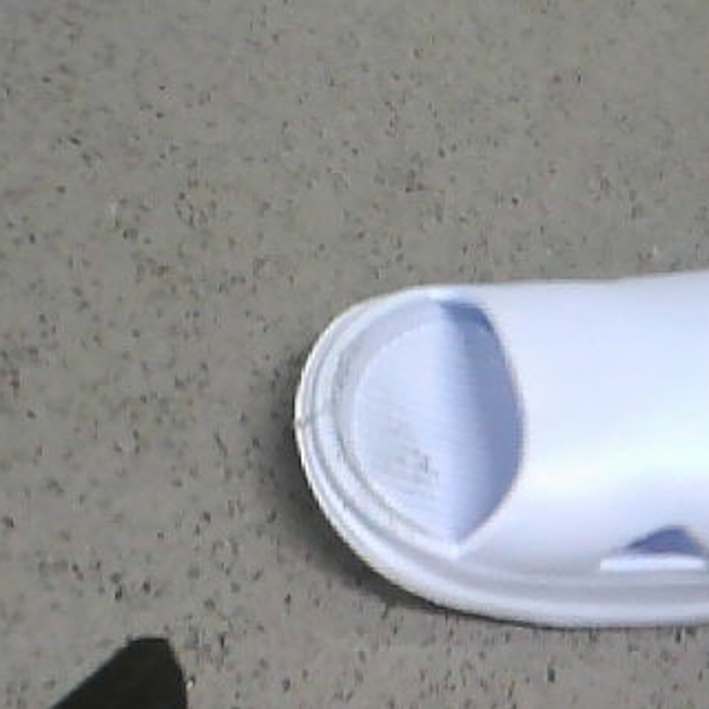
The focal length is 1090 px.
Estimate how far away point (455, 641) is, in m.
0.273
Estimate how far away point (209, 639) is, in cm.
24.7
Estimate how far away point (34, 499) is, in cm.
24.9
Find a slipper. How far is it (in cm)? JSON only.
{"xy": [561, 455], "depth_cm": 26.0}
